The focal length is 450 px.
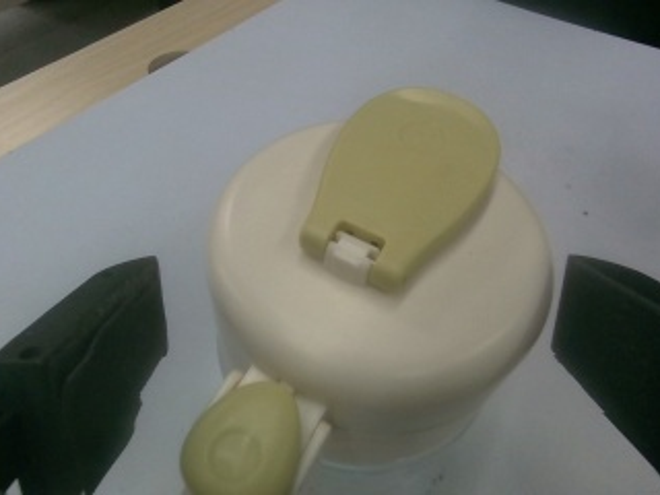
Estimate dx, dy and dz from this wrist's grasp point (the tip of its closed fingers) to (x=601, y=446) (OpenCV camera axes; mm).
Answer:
(106, 75, 73)

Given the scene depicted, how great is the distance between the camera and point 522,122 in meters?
0.32

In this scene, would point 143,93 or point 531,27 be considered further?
point 531,27

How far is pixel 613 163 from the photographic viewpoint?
0.30 m

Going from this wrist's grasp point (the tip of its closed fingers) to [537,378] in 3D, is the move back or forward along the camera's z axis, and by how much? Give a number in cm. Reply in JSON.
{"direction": "forward", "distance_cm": 9.0}

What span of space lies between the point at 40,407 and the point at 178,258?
17.6cm

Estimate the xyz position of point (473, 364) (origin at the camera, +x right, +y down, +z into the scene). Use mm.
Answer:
(27, 22, 85)

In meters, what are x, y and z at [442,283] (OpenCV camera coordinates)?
(0.023, 0.007, 0.091)

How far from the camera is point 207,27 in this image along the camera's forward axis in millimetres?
410

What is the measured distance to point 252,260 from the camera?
0.297ft

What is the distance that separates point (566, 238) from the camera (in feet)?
0.84

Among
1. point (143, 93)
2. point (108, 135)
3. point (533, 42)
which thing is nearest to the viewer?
point (108, 135)

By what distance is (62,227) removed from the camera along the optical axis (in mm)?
236

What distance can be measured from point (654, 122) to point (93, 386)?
0.39 metres

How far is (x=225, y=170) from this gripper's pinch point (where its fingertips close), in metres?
0.18

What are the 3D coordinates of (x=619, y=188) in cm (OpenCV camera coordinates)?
(18.1, -3.7, 28.4)

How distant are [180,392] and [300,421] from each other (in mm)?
128

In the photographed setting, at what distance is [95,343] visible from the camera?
0.220ft

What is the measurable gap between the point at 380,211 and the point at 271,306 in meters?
0.03

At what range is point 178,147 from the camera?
28.1 cm

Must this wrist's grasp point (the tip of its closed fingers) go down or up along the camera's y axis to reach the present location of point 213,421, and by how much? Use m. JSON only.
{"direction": "down", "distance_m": 0.022}

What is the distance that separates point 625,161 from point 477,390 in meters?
0.28

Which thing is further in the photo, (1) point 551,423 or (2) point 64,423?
(1) point 551,423

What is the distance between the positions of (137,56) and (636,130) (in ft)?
1.30

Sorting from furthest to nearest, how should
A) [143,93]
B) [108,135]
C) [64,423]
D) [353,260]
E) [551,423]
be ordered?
[143,93]
[108,135]
[551,423]
[353,260]
[64,423]

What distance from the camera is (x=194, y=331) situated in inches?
8.08

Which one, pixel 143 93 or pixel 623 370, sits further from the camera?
pixel 143 93
